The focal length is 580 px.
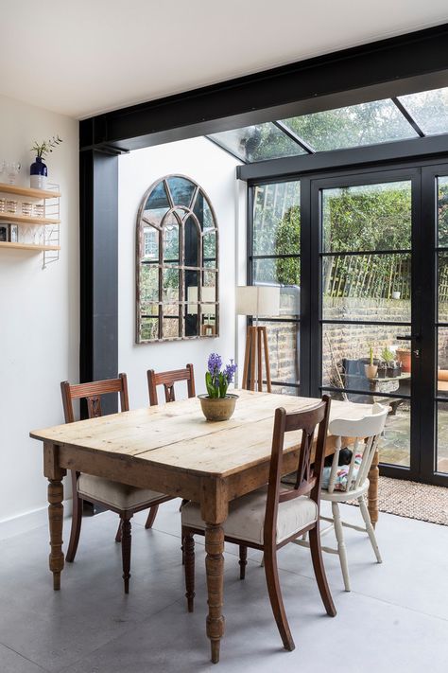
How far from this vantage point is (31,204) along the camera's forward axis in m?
3.43

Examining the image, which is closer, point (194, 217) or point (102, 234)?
point (102, 234)

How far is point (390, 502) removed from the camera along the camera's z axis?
395 cm

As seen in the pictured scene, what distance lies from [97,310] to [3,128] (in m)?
1.19

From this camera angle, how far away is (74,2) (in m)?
2.30

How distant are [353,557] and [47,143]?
2982 mm

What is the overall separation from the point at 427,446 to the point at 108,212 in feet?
9.30

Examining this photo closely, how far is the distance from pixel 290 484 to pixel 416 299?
83.9 inches

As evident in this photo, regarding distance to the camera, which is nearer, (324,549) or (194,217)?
(324,549)

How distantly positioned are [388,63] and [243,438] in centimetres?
182

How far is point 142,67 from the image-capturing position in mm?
2926

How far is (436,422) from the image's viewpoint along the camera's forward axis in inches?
169

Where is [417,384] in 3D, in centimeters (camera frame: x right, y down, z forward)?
(144, 36, 436)

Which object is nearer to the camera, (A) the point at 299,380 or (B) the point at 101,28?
(B) the point at 101,28

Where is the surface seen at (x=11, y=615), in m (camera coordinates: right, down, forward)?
(-0.92, 1.21, 2.54)

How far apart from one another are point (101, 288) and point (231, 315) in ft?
5.03

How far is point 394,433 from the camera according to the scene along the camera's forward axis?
14.8 ft

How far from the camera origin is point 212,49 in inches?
108

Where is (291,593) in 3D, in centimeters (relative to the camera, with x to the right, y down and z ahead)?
(32, 120, 273)

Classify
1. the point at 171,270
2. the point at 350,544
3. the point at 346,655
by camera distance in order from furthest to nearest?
the point at 171,270, the point at 350,544, the point at 346,655

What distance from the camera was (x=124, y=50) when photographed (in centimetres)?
273

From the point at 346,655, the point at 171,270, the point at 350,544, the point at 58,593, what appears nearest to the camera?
the point at 346,655

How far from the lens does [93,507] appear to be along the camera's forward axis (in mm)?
3771
